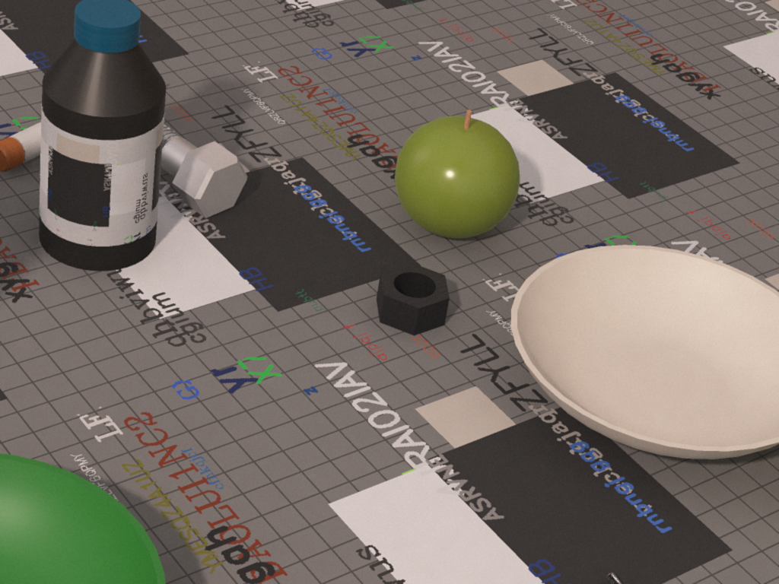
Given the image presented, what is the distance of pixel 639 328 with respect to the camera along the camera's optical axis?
3.025 feet

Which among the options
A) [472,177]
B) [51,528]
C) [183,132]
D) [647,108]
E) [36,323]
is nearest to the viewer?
[51,528]

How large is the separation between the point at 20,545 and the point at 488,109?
447 millimetres

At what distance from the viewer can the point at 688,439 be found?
2.821ft

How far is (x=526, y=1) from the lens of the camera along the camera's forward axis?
119.7cm

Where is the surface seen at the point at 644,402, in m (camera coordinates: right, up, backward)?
(0.120, -0.052, -0.877)

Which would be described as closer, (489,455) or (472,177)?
(489,455)

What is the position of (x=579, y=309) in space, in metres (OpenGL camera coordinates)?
(0.093, -0.008, -0.916)

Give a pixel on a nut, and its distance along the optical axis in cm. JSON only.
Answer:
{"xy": [412, 299], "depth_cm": 89.6}

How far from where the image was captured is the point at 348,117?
1055 mm

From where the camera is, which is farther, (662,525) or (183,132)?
(183,132)

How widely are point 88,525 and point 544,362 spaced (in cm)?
24.5

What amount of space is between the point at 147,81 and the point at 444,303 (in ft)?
0.579

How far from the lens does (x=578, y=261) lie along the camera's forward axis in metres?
0.920

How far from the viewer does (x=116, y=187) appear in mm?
883

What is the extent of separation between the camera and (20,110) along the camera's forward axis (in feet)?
3.334

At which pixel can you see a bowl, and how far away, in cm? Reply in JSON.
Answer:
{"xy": [655, 349], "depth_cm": 91.1}

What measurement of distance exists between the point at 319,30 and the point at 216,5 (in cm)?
6.6

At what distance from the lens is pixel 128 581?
28.27 inches
